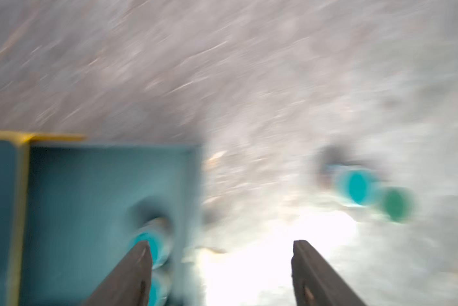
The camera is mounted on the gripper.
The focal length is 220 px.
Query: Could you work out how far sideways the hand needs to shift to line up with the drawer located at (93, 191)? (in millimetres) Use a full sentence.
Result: The left/right gap between the gripper fingers and the drawer located at (93, 191) measures 135 millimetres to the left.
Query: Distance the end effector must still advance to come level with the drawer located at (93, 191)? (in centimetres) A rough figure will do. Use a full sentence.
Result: The fingertips would come level with the drawer located at (93, 191) after a forward move of 12 centimetres.
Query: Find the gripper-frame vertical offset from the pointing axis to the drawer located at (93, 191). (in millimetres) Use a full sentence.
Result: The up/down offset of the drawer located at (93, 191) from the tool axis, in the gripper frame, is 77 millimetres down.
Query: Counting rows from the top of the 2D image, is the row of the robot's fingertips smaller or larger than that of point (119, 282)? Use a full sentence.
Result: The row number is smaller for the robot's fingertips.
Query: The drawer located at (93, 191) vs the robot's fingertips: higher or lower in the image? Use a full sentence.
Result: The drawer located at (93, 191) is higher in the image.
